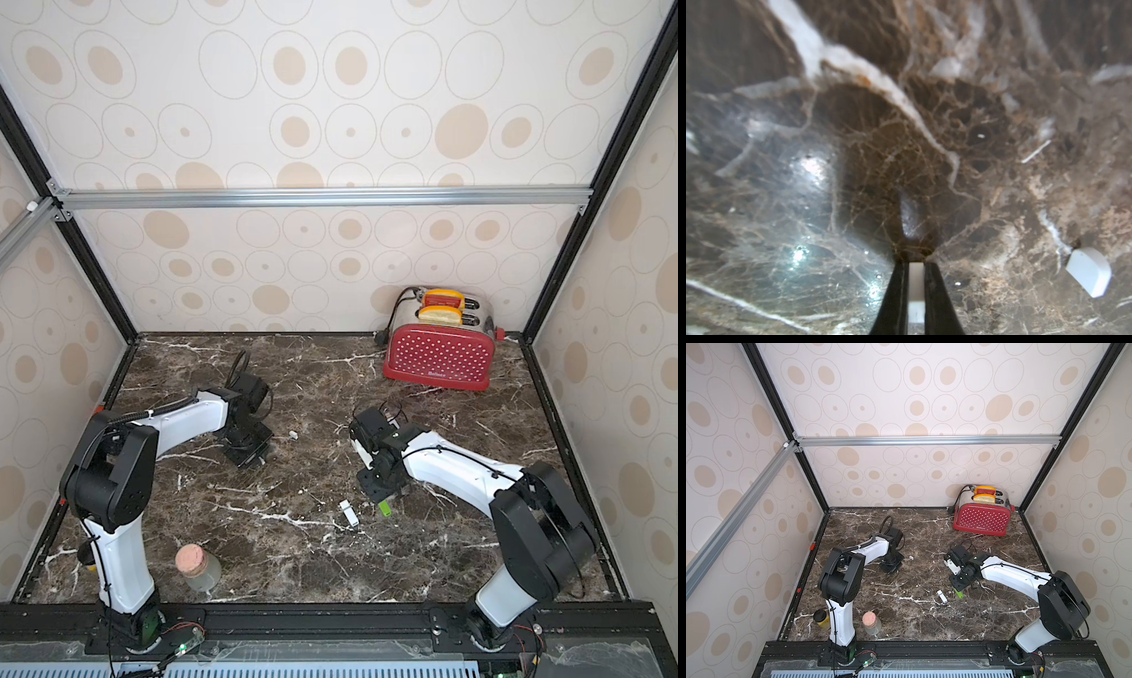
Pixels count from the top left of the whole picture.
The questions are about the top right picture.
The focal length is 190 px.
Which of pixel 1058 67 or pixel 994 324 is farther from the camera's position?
pixel 994 324

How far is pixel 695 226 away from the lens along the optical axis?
0.07 meters

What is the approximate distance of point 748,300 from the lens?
3.67 inches

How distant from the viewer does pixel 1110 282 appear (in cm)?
13.1

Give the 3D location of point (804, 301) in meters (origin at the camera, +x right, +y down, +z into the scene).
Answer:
(-0.054, 0.065, 0.099)

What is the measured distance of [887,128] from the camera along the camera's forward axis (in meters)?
0.06

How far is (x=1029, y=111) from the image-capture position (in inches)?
2.54

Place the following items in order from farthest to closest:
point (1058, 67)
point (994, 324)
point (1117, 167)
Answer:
point (994, 324) → point (1117, 167) → point (1058, 67)

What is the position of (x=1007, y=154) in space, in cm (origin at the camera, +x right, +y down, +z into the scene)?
(3.8, -0.5, 7.2)

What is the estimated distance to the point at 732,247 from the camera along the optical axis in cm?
7.7

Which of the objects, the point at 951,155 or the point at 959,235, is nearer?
the point at 951,155

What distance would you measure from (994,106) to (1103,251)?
0.12m

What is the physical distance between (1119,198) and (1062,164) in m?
0.05

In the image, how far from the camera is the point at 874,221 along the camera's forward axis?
7.9 centimetres

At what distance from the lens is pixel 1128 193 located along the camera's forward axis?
0.295 ft

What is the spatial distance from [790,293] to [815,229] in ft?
0.14

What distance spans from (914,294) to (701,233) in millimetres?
85
